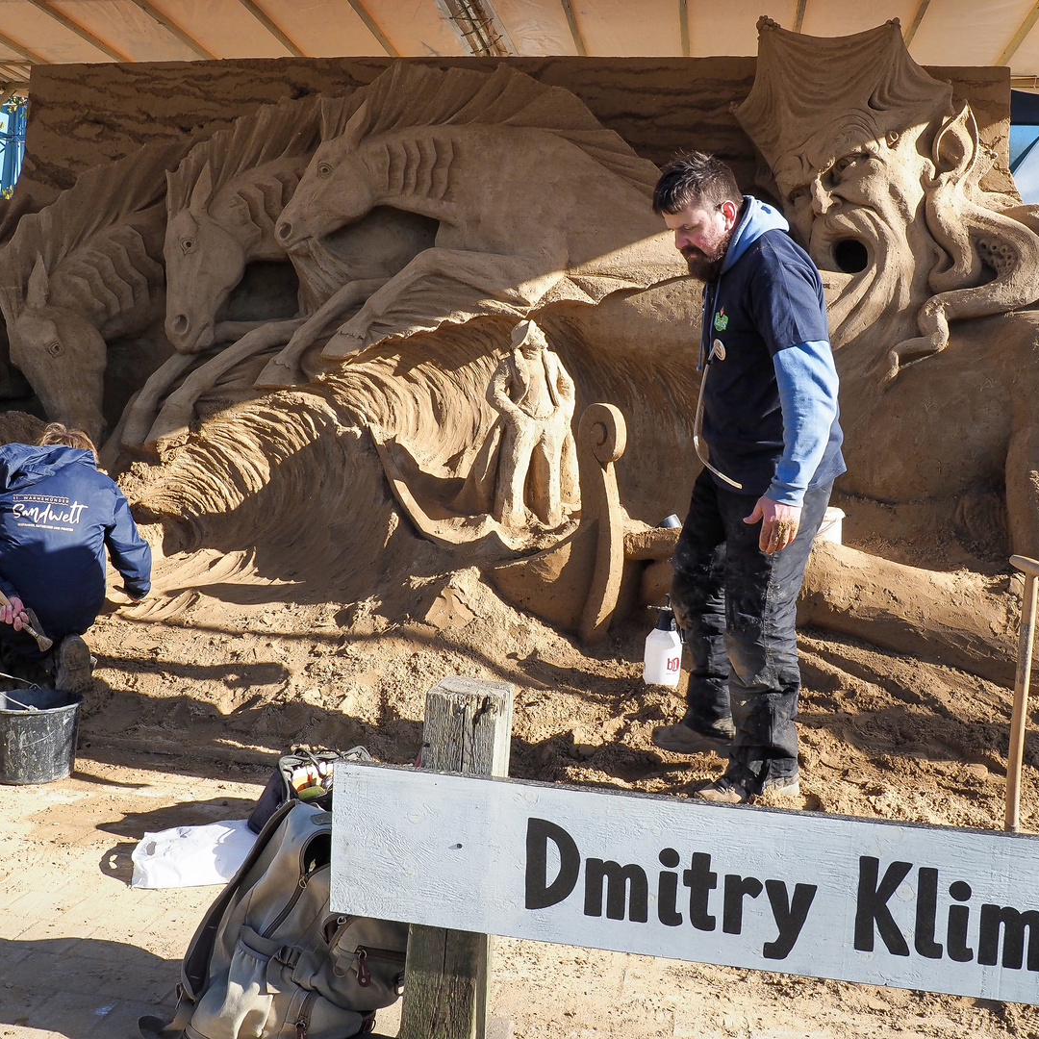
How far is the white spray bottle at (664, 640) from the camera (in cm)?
430.9
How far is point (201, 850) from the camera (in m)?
3.066
